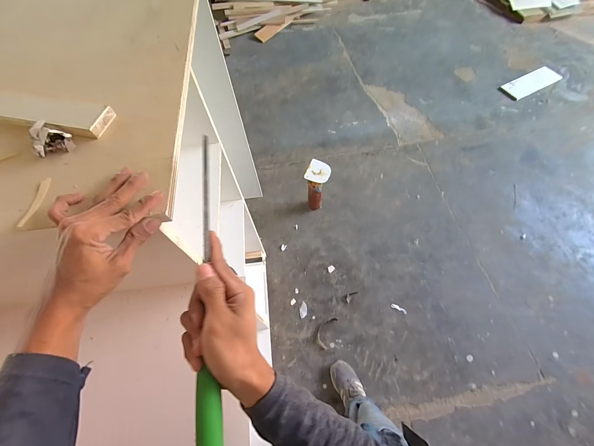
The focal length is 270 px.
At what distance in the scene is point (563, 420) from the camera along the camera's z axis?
42.63 inches

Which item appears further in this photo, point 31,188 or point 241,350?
point 31,188

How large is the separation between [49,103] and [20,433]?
438 millimetres

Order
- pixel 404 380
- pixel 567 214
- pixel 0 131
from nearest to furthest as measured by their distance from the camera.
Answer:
pixel 0 131
pixel 404 380
pixel 567 214

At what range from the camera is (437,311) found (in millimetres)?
1348

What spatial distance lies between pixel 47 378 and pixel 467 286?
161.2 centimetres

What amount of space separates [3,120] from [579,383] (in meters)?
1.989

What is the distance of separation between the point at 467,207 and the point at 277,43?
2.062 metres

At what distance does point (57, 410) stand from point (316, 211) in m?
1.441

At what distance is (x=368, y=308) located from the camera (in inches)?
53.80

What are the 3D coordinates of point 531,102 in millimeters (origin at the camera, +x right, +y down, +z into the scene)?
(1780, -912, 2041)

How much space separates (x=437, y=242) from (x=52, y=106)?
1.637 m

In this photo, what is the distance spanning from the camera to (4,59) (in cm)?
47.8

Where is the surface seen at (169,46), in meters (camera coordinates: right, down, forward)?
(-0.234, -0.324, 0.497)

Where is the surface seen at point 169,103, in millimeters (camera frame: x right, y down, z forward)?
(-198, -185, 420)

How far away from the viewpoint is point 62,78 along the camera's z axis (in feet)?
1.504

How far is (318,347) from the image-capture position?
4.216 feet

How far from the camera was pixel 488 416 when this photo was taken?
3.692 ft

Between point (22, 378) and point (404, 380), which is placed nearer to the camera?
point (22, 378)

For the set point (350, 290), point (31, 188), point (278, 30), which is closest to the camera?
point (31, 188)

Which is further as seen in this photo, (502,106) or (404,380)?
(502,106)

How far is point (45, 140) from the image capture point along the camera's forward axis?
36.4 centimetres

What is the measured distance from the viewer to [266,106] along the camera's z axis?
2024mm
